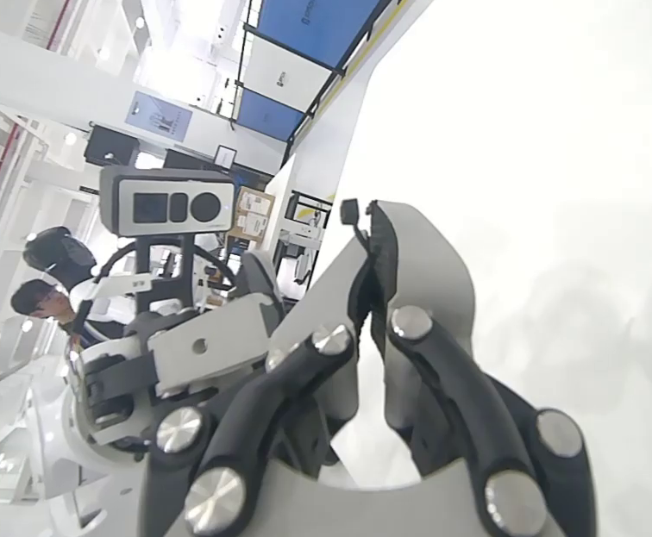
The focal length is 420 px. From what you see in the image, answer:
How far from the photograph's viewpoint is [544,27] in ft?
0.850

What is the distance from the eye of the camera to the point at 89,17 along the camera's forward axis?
5796 millimetres

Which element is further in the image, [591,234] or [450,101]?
[450,101]

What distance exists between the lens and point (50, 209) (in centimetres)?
685.2

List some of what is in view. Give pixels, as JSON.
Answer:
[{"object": "zip tie", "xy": [349, 209]}]

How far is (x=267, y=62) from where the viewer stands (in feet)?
13.198

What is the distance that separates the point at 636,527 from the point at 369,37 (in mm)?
3778

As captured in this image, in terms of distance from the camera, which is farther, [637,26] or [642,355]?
[637,26]

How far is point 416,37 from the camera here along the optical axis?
1.664 ft

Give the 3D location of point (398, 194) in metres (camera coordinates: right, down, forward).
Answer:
(0.093, -0.089, 0.437)

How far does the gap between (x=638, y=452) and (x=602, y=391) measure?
2.7 cm

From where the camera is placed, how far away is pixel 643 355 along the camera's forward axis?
0.500ft

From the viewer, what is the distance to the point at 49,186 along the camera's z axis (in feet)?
22.265

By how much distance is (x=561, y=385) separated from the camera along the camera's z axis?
188mm

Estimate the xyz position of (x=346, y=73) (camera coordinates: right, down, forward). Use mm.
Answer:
(261, -1958, 3691)

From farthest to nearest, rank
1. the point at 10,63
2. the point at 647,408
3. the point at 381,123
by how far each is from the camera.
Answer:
the point at 10,63, the point at 381,123, the point at 647,408

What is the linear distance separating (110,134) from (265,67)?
2.190m

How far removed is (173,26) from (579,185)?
709.3 cm
